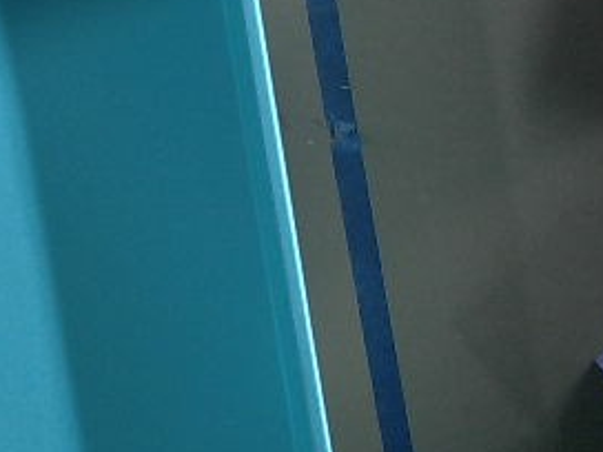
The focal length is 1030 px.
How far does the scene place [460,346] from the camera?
14.24 inches

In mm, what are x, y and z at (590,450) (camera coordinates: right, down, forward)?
(100, 77, 368)

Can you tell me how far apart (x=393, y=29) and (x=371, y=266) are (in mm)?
81

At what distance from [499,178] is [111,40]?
0.458 feet

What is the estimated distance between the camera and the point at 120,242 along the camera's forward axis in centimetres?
35.3

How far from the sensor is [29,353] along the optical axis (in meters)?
0.36

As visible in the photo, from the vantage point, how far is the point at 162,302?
35.7 centimetres

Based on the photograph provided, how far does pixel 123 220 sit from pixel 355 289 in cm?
8.3

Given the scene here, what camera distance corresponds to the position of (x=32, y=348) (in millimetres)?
357

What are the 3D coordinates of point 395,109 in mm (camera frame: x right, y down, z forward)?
(32, -40, 350)

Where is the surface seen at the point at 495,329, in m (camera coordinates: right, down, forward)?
(0.066, 0.035, 0.361)

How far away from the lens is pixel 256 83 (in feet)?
0.81

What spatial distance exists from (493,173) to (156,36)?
0.12 meters

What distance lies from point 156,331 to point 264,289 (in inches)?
1.60

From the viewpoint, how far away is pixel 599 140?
353 millimetres

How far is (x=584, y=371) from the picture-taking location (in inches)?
14.33

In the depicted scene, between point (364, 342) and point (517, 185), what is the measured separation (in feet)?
0.25

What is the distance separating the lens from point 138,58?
345 mm
